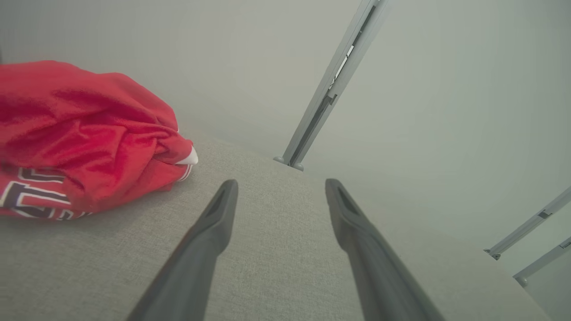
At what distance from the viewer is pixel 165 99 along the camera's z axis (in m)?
0.664

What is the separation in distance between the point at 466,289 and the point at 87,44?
1.017 m

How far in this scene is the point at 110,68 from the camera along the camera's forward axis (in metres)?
0.617

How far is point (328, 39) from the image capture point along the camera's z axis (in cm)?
58.1

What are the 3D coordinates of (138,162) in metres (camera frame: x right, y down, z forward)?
(-0.126, 0.007, 0.189)

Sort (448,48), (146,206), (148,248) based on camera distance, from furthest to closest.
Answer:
(448,48) → (146,206) → (148,248)

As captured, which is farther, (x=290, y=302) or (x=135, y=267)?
(x=290, y=302)

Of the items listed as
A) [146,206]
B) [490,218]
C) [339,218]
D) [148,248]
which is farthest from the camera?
[490,218]

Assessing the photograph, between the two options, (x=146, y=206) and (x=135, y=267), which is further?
(x=146, y=206)

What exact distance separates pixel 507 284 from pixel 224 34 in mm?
885

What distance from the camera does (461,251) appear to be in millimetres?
483

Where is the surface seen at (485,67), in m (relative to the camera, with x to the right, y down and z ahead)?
(0.569, -0.247, 0.602)

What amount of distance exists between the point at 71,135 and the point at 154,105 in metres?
0.100

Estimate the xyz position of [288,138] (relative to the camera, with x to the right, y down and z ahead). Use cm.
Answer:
(1.3, -5.0, 72.2)

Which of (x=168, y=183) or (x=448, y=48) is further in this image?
(x=448, y=48)

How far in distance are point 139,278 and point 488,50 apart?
88.1 cm

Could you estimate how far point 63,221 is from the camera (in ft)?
0.585

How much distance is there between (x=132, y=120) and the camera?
0.698 feet

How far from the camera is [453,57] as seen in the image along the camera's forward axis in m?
0.597

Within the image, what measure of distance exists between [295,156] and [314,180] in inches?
13.00

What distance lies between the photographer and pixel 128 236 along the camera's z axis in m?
0.192

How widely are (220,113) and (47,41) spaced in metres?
0.511

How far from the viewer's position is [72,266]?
157 millimetres
